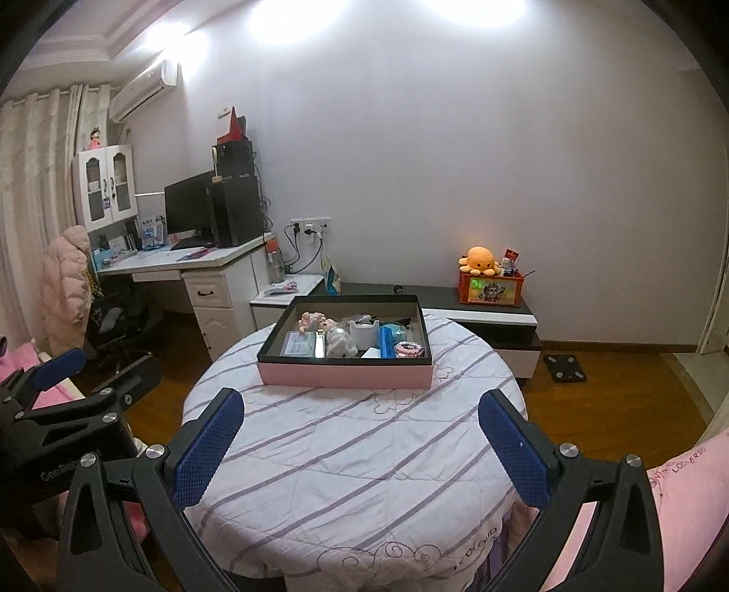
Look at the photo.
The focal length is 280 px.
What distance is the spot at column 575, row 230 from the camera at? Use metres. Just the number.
1.209

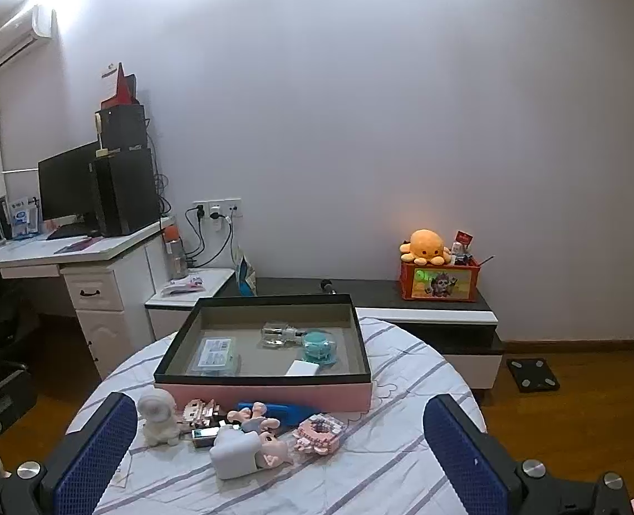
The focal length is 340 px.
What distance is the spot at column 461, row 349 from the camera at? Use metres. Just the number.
1.238

